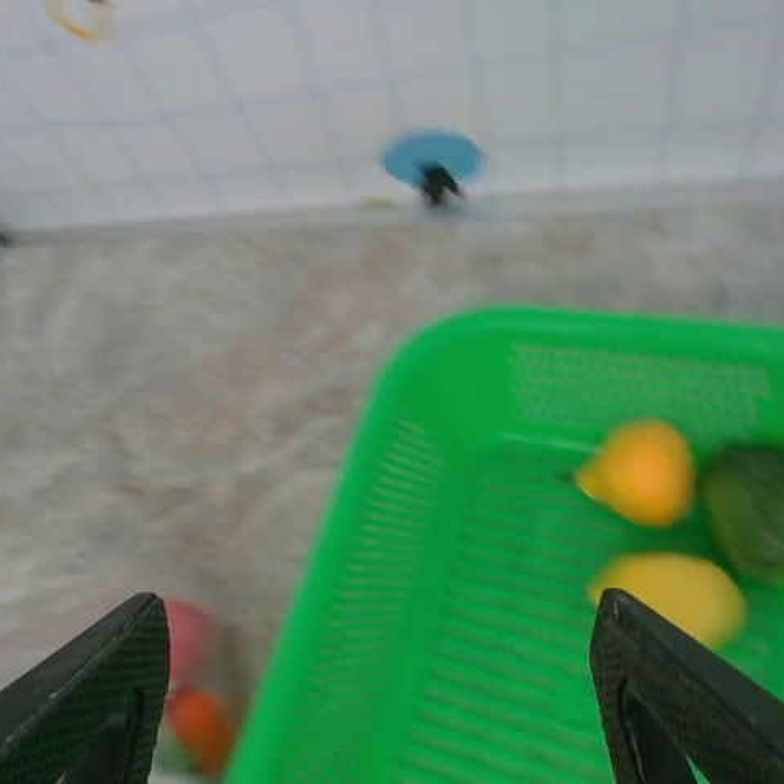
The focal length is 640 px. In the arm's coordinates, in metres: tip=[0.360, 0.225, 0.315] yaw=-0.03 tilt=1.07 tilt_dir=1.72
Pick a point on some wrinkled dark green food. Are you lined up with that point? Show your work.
Wrinkled dark green food: at (763, 490)
Spot straight below the gripper: (550, 759)
Offset right in the image ≈ 0.124 m
Offset up in the image ≈ 0.110 m
Image right, in the arm's axes = (cos(yaw), sin(yaw)) = (cos(-0.03), sin(-0.03)) = (1.000, -0.030)
Image up, in the arm's axes = (-sin(yaw), cos(yaw)) = (0.030, 1.000)
Move = offset right × image right + offset up × image up = 0.124 × (1.000, -0.030) + 0.110 × (0.030, 1.000) = (0.127, 0.106) m
Target = tip + move = (0.360, 0.225) + (0.127, 0.106) = (0.487, 0.331) m
Distance to move = √(0.127² + 0.106²) = 0.165 m
Lined up (within 0.02 m)? 0.165 ≥ 0.02, so no
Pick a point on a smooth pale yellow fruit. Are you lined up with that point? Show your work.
Smooth pale yellow fruit: at (683, 588)
Spot straight below the gripper: (550, 759)
Offset right in the image ≈ 0.078 m
Offset up in the image ≈ 0.068 m
Image right, in the arm's axes = (cos(yaw), sin(yaw)) = (cos(-0.03), sin(-0.03)) = (1.000, -0.030)
Image up, in the arm's axes = (-sin(yaw), cos(yaw)) = (0.030, 1.000)
Move = offset right × image right + offset up × image up = 0.078 × (1.000, -0.030) + 0.068 × (0.030, 1.000) = (0.080, 0.066) m
Target = tip + move = (0.360, 0.225) + (0.080, 0.066) = (0.440, 0.291) m
Distance to move = √(0.080² + 0.066²) = 0.104 m
Lined up (within 0.02 m)? 0.104 ≥ 0.02, so no
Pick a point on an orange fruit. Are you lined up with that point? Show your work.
Orange fruit: at (201, 722)
Spot straight below the gripper: (550, 759)
Offset right in the image ≈ -0.196 m
Offset up in the image ≈ 0.021 m
Image right, in the arm's axes = (cos(yaw), sin(yaw)) = (cos(-0.03), sin(-0.03)) = (1.000, -0.030)
Image up, in the arm's axes = (-sin(yaw), cos(yaw)) = (0.030, 1.000)
Move = offset right × image right + offset up × image up = -0.196 × (1.000, -0.030) + 0.021 × (0.030, 1.000) = (-0.195, 0.027) m
Target = tip + move = (0.360, 0.225) + (-0.195, 0.027) = (0.165, 0.252) m
Distance to move = √((-0.195)² + 0.027²) = 0.197 m
Lined up (within 0.02 m)? 0.197 ≥ 0.02, so no
